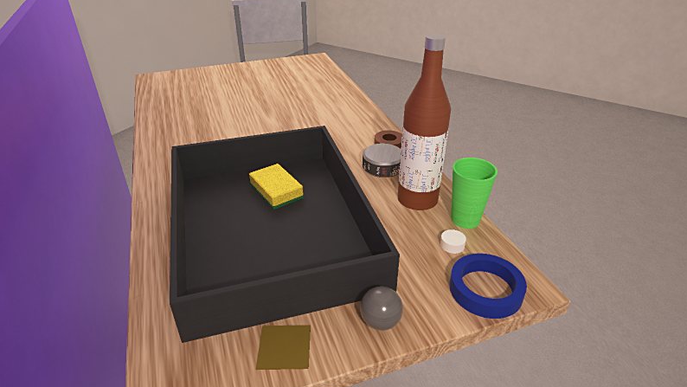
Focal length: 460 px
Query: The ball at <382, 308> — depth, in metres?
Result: 0.589 m.
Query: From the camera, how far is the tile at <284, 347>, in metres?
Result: 0.598 m.
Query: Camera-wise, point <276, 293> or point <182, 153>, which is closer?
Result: Point <276, 293>.
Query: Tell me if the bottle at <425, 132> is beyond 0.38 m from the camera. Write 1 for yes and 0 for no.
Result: 1
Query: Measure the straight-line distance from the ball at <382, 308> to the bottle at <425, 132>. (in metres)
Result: 0.301 m.
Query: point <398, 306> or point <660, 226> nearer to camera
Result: Point <398, 306>.
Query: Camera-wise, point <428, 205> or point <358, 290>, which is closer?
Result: Point <358, 290>.
